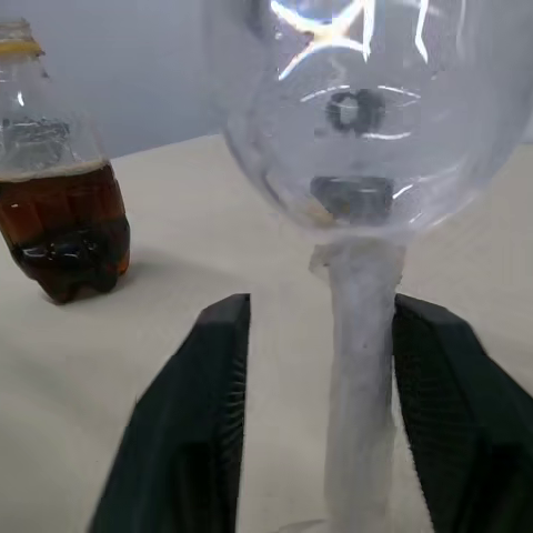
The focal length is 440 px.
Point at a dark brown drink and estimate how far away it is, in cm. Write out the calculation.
Pixel: (62, 222)
Edge pixels: (8, 245), (124, 216)
Span in the image = √((124 − 8)² + (245 − 216)²) = 120 px
Real span ≈ 7.5 cm
Depth = focal length × real span ÷ span in the image = 440 × 7.5 ÷ 120 = 27.5 cm
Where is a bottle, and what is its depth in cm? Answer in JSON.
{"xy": [48, 172], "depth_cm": 26.9}
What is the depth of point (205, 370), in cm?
6.7
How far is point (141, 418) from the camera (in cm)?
6.3
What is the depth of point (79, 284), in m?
0.296
